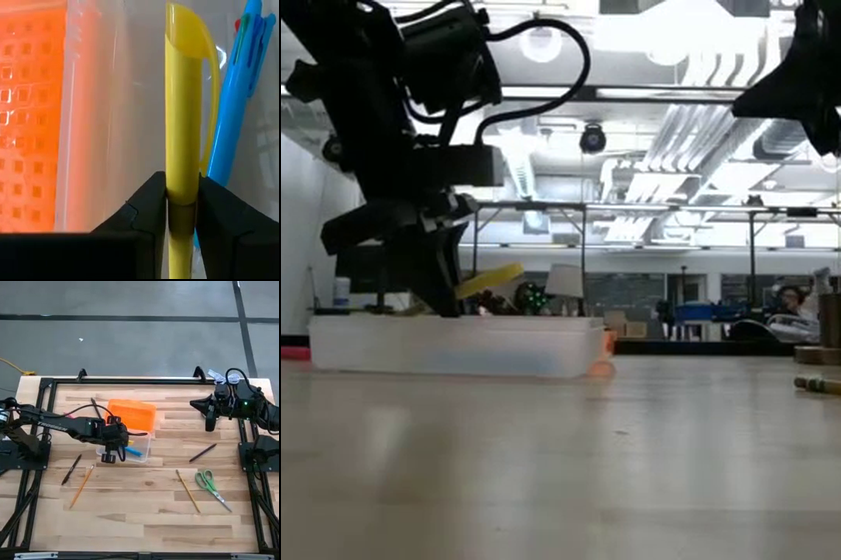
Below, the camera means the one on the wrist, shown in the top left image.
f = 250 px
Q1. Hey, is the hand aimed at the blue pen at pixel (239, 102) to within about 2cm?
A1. No.

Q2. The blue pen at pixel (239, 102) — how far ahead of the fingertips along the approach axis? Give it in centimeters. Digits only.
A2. 3.6

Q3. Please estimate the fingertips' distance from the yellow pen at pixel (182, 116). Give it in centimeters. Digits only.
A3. 4.4

